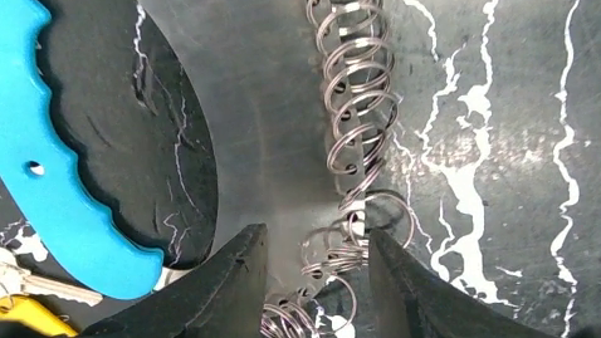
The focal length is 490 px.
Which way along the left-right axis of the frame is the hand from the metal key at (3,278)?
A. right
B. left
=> A
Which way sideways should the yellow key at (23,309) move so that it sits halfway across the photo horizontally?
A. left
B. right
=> B
